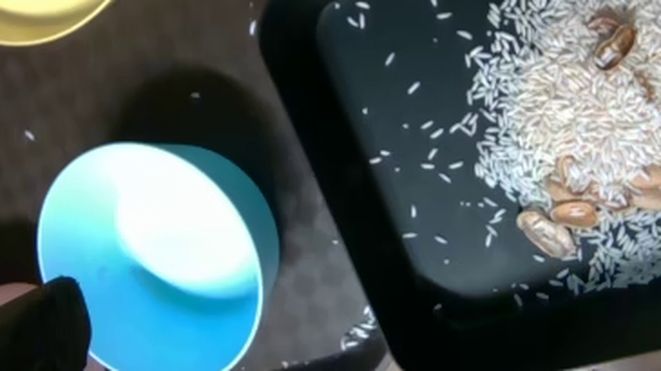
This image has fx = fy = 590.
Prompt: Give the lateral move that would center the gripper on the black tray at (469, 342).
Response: Right: 4.6 centimeters.

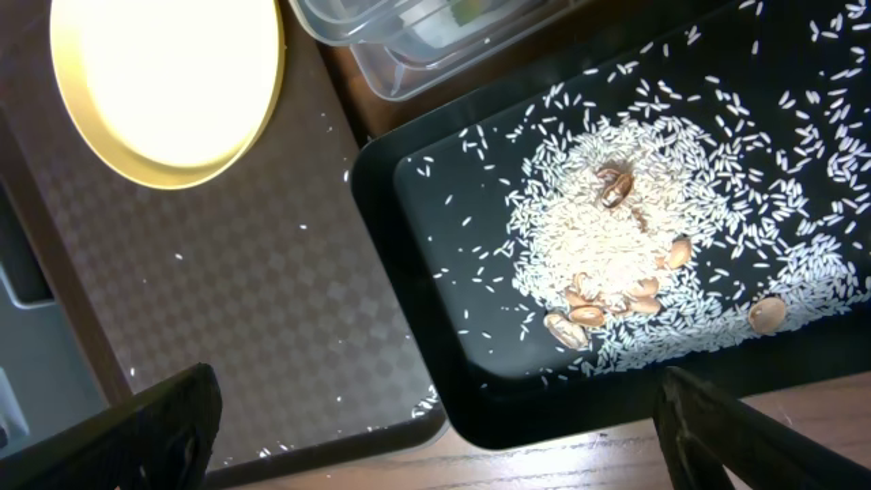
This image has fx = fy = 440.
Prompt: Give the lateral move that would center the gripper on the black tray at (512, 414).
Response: Right: 4.9 centimeters.

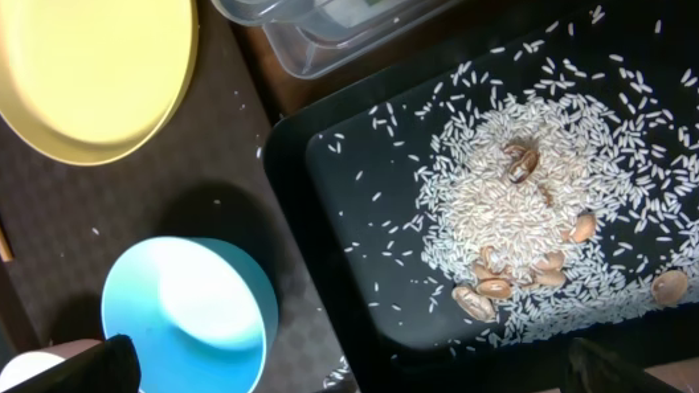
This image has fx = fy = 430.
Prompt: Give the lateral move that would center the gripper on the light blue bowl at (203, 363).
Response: Left: 10.4 centimeters.

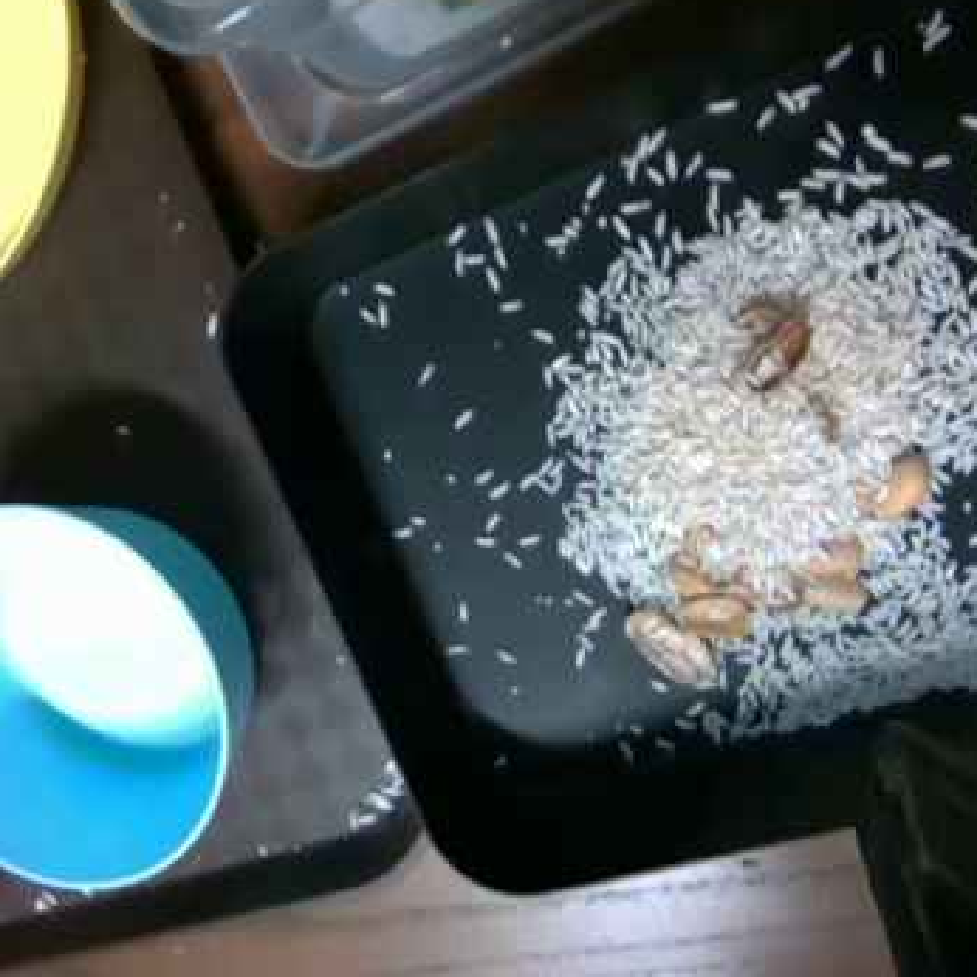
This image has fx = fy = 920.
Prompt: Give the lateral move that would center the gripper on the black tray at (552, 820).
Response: Right: 4.6 centimeters.

